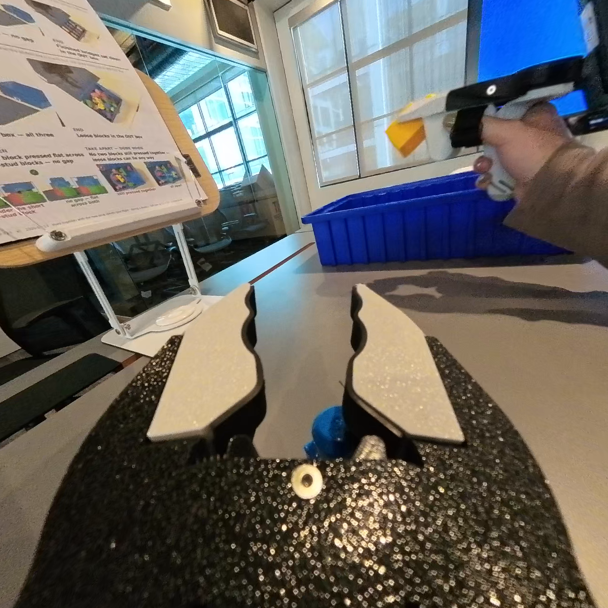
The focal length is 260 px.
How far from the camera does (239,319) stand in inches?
3.92

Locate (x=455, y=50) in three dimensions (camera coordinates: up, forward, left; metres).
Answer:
(2.886, 2.900, -1.719)

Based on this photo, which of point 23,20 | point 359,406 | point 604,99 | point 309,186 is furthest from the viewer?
point 309,186

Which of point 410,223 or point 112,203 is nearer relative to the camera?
point 112,203

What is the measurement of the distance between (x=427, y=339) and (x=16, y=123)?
452 millimetres

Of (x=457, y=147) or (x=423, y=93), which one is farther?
(x=423, y=93)

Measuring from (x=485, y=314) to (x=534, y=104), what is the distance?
0.646 ft

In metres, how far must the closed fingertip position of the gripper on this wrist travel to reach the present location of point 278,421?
0.117

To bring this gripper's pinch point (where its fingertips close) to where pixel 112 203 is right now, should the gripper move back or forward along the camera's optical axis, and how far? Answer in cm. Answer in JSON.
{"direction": "forward", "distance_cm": 18.7}

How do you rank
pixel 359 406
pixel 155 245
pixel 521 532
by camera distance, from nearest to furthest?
1. pixel 521 532
2. pixel 359 406
3. pixel 155 245

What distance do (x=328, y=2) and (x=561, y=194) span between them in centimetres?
470.3

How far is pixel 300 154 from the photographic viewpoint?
4.174 meters

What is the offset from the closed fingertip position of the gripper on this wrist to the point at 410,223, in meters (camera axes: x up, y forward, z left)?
(0.120, 0.261, -0.168)

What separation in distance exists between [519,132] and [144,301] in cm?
350.1

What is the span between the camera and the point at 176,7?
250.2cm

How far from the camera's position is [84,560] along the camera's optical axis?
0.042 meters

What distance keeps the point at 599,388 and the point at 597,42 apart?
26.5 centimetres

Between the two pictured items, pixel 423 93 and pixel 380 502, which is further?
pixel 423 93

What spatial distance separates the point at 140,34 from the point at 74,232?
10.943ft

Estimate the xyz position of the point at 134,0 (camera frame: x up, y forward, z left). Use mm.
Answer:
(2601, 2188, 1457)

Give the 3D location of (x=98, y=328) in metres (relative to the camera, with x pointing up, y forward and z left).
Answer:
(-0.114, 1.197, 0.965)

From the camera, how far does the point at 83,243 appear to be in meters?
0.297

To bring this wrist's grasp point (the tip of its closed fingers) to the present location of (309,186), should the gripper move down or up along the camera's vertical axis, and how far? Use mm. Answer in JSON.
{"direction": "up", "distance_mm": 2007}

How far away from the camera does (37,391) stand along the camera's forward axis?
0.321 meters

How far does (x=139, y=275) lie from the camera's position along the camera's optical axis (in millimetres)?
2493

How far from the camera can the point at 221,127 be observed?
4.523 meters

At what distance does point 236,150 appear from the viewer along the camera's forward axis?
458.0cm
